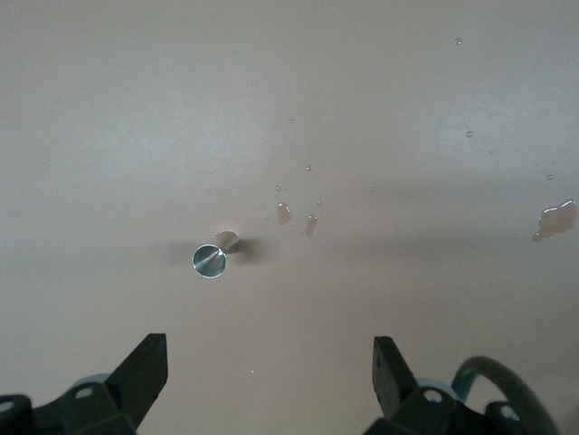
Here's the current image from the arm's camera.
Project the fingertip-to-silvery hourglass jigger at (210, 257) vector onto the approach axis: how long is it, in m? About 0.337 m.
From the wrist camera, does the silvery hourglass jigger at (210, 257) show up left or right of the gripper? Going by the photo, left.
